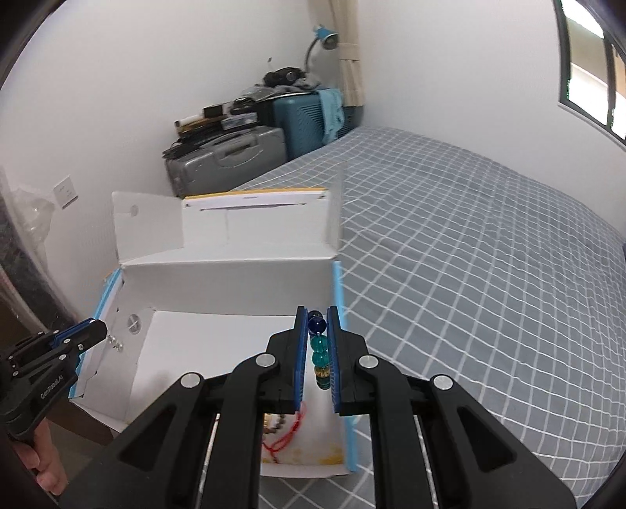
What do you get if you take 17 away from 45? Taking 17 away from 45 leaves 28.
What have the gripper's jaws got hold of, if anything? They are holding a string of dark blue and green beads.
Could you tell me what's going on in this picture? A black two-jawed gripper holds a string of beads over an open white box, beside a bed with a grey checked cover and some suitcases in the corner.
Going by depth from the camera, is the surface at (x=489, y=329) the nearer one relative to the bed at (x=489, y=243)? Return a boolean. true
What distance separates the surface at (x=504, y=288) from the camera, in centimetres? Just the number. 39.1
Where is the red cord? Inside the open white box.
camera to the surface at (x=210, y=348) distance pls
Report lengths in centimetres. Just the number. 32.1
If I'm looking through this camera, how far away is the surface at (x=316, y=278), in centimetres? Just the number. 30.4
